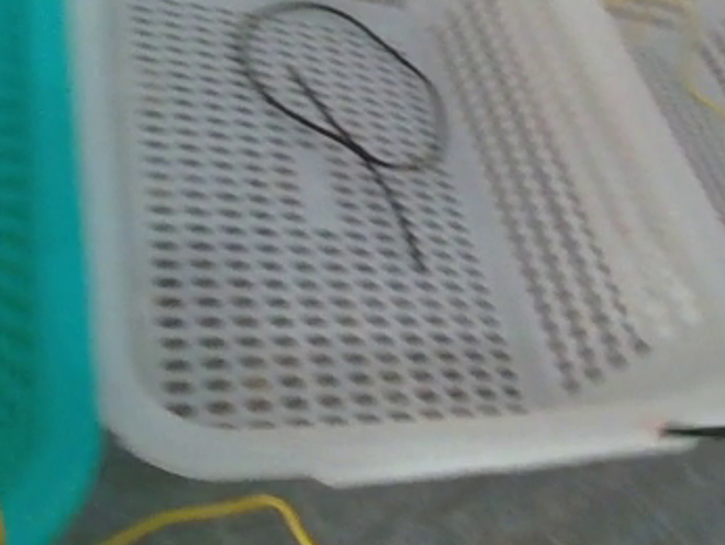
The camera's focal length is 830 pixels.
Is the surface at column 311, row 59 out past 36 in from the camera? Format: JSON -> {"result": false}
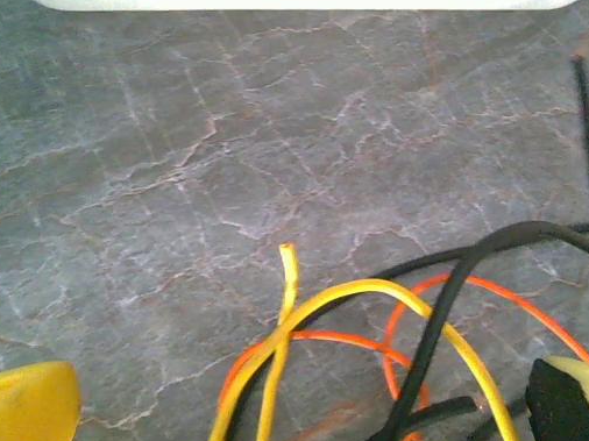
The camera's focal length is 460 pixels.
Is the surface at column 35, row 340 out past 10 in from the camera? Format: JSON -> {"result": false}
